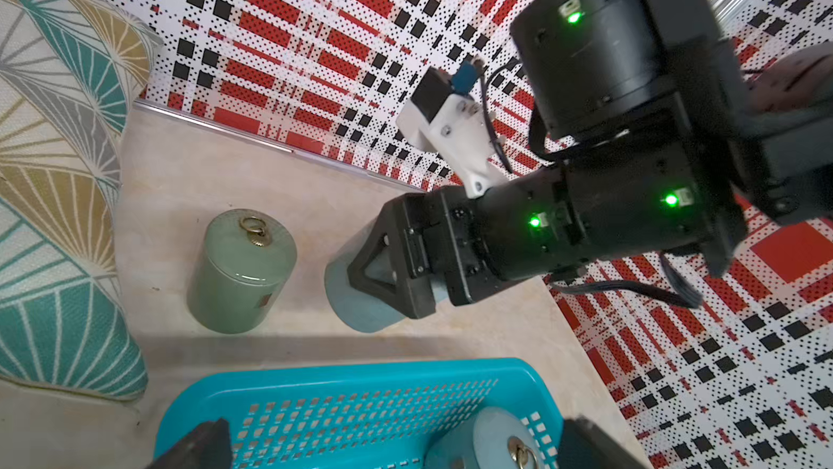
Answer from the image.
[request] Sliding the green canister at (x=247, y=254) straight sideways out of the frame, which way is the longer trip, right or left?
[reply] right
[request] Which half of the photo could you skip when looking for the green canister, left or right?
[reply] right
